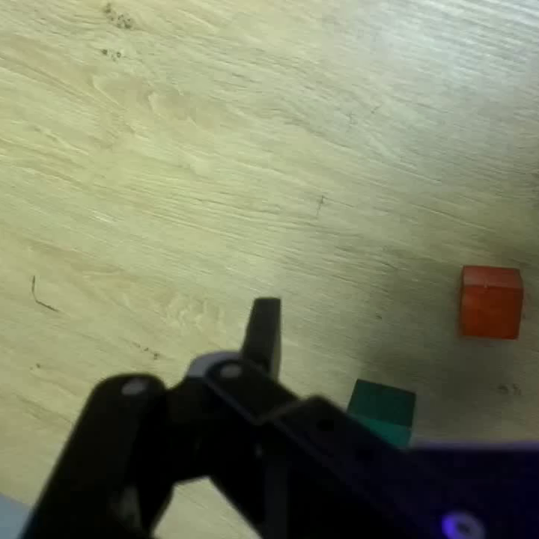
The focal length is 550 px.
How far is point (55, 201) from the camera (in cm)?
47.2
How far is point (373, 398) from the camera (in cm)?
43.0
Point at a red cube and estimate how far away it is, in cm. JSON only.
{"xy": [491, 294], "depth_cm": 36.4}
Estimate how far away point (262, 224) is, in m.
0.43
